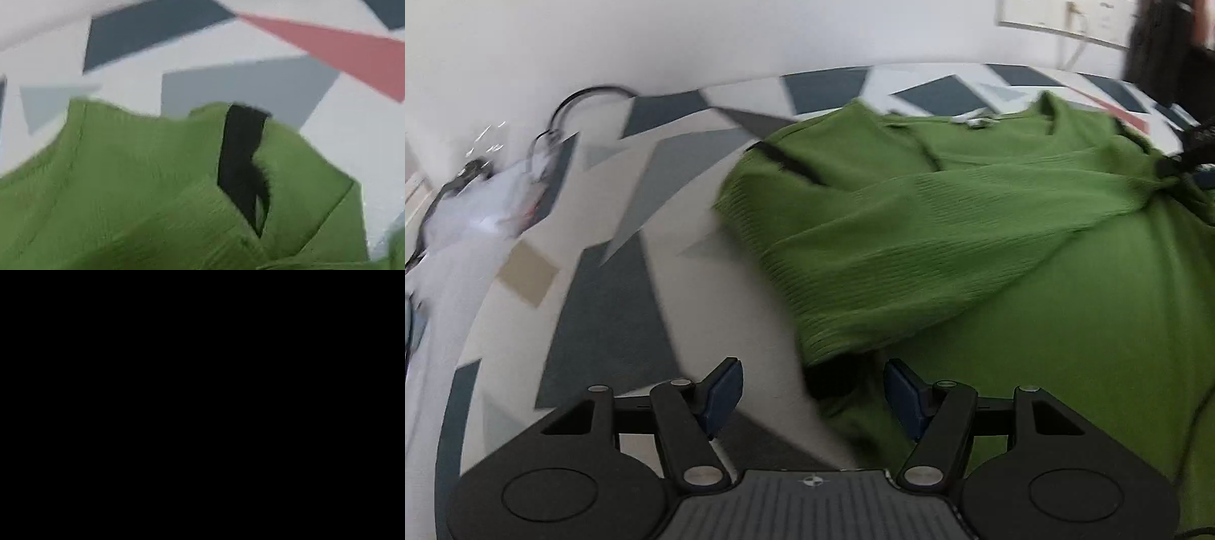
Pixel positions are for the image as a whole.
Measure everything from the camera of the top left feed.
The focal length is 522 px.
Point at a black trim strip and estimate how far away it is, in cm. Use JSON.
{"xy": [241, 159], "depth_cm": 22.8}
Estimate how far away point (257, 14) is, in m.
0.328
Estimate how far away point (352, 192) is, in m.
0.213
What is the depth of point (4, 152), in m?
0.279
